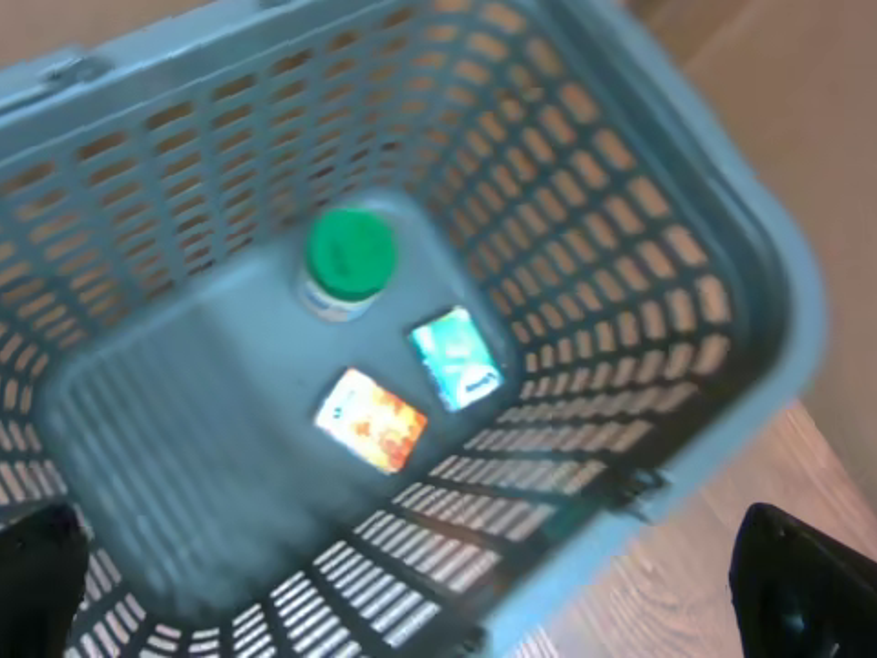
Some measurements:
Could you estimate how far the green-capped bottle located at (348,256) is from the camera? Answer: ~428 millimetres.
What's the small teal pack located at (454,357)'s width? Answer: ~54 millimetres.
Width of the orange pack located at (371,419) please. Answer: ~76 millimetres.
